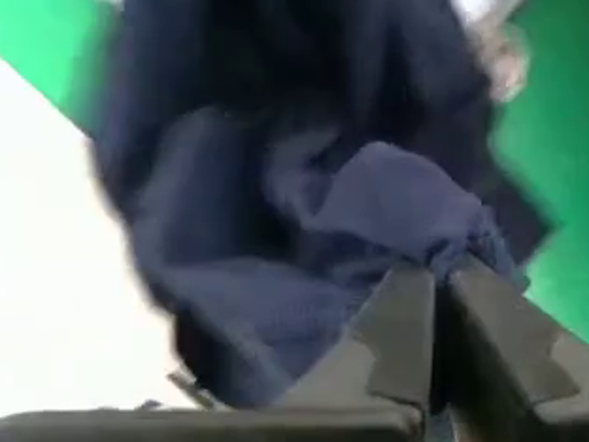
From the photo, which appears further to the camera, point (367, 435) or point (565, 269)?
point (565, 269)

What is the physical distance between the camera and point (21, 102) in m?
0.39

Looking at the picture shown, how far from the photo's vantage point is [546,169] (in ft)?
1.20

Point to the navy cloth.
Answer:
[404, 204]

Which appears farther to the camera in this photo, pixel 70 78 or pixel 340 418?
pixel 70 78

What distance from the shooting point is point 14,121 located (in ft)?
1.26

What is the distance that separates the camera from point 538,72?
14.99 inches

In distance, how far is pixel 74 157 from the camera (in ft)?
1.24

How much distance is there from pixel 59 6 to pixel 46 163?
0.349 ft

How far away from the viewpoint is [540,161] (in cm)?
36.6

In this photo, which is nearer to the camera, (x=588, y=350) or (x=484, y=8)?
(x=588, y=350)

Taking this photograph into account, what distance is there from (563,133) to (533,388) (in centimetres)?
35.0

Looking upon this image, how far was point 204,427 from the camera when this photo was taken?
0.120ft

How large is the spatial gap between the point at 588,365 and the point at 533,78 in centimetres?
35.8

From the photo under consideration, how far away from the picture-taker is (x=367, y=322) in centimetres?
7.7

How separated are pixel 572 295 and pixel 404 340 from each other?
1.035ft

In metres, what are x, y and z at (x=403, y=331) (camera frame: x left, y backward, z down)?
(-0.013, -0.073, 0.013)

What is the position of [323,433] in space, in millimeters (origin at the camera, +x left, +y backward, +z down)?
(-2, -35, 12)
